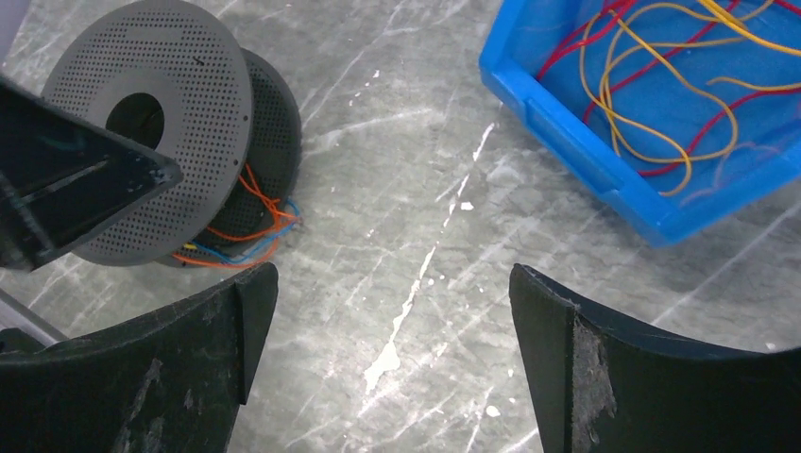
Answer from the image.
Question: Which way does the perforated disc at 151,70 travel if it's shoved outward, away from the photo's middle, right or left?
Answer: Left.

Question: Left or right: which direction should I push the blue bin at 735,179 to close its gap with the photo's centre line?
Answer: Left.

Question: Swiping the perforated disc at 151,70 away from the gripper: right or left, from the camera's view?
Answer: Left.

